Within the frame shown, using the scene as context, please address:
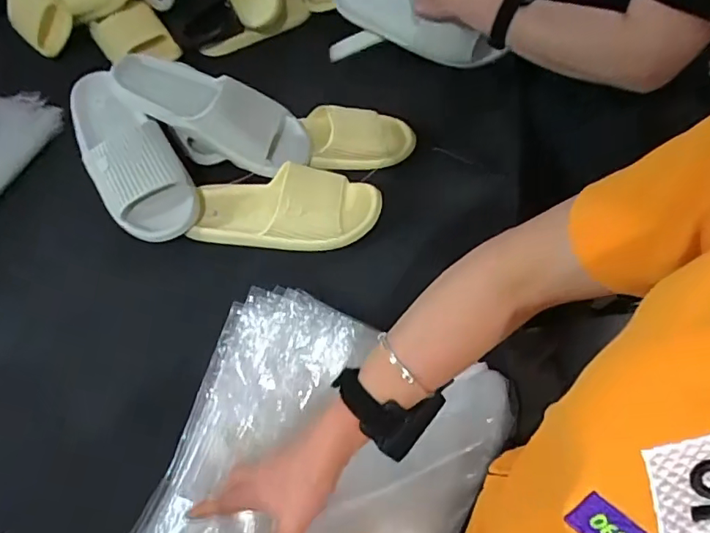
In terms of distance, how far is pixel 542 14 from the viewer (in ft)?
2.065

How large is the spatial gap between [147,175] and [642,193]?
0.581 meters

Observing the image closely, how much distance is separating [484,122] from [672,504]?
64.6cm

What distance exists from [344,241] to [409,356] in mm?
317

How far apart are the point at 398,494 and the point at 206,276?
36.8 cm

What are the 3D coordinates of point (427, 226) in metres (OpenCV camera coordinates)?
(0.102, -0.056, 0.742)

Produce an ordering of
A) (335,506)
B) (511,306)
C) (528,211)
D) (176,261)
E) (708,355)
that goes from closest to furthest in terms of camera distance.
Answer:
(708,355) → (511,306) → (335,506) → (176,261) → (528,211)

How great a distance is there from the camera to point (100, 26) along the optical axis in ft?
3.106

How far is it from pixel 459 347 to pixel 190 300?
0.439m

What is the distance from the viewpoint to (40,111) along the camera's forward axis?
0.825 meters

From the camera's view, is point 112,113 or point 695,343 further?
point 112,113

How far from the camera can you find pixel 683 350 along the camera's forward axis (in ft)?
0.603

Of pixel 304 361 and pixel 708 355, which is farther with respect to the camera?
pixel 304 361

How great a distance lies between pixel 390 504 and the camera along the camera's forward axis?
0.477 m

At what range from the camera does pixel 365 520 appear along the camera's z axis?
465 mm

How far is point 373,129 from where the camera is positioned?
77.4 cm

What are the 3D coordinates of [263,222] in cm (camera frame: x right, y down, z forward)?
(-13.3, -6.3, 74.8)

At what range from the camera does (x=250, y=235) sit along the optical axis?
0.679 m

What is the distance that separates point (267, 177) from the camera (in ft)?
2.391

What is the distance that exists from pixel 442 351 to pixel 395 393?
0.048m

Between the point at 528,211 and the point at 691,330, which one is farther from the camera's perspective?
the point at 528,211

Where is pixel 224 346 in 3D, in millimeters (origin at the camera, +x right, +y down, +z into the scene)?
(-134, 82, 528)

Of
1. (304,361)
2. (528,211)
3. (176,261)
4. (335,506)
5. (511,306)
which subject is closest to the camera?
(511,306)
